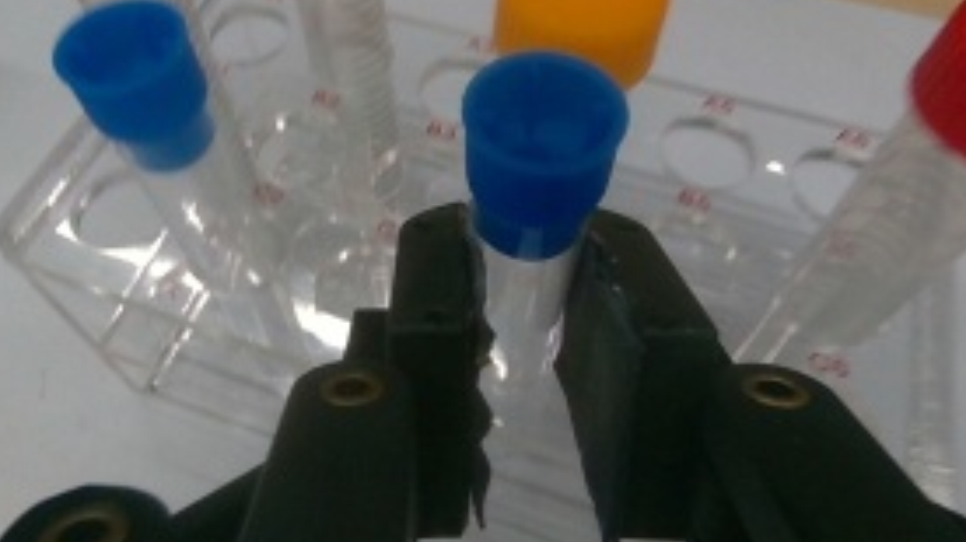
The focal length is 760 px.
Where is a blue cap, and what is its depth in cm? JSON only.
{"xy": [127, 64], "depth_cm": 9.1}
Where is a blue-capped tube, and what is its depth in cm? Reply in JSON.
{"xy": [544, 103], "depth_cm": 7.0}
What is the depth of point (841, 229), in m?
0.107
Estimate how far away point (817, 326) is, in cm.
11.8
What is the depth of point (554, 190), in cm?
7.2
